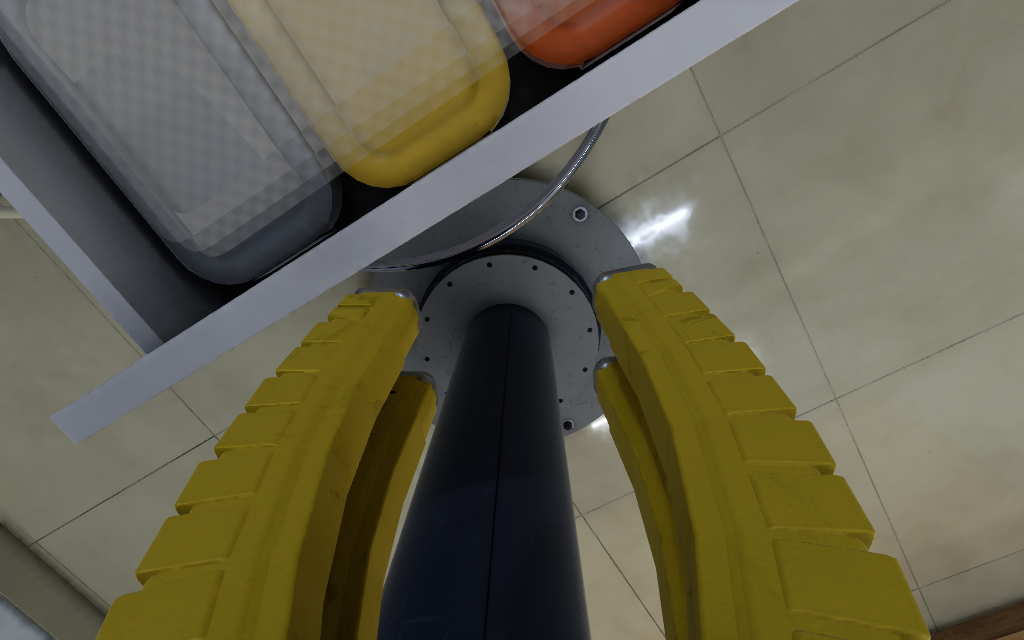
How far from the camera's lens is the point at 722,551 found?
0.208ft

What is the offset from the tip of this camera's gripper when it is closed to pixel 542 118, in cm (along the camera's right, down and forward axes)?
(1.1, -7.8, 1.9)

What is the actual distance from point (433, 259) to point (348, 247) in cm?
7.3

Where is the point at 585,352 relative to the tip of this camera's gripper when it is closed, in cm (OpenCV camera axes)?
(12.7, 4.7, 68.7)

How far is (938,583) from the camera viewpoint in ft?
3.818

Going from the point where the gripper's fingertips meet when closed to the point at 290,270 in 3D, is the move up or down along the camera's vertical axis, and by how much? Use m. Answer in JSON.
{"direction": "up", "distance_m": 0.028}

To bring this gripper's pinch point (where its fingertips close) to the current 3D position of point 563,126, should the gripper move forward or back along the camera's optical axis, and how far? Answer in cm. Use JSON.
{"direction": "forward", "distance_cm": 2.0}

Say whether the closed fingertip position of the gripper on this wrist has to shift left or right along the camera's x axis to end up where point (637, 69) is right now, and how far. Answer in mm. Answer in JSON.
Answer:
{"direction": "right", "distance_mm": 42}

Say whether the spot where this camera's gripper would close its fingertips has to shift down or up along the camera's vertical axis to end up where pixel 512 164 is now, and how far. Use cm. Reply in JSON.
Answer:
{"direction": "up", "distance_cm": 6.4}

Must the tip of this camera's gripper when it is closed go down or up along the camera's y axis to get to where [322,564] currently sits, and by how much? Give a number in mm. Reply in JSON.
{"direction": "down", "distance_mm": 30}

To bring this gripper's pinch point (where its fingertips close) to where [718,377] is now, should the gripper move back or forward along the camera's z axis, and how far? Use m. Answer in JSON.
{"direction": "back", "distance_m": 0.055}

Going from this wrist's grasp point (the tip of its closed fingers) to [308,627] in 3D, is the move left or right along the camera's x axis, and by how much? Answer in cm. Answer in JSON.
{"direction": "left", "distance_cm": 2.8}

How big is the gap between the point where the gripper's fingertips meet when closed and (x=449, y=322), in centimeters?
68.3

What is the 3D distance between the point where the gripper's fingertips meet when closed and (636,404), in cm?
4.0

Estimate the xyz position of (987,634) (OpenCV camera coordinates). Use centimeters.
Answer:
(114.4, 75.6, 116.1)

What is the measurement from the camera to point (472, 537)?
1.055ft

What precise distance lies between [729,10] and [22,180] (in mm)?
290

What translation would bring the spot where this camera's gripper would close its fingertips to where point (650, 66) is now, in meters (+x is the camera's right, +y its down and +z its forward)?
(0.046, -0.093, 0.013)

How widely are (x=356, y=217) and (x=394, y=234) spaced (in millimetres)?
137

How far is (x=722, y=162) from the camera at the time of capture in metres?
0.857
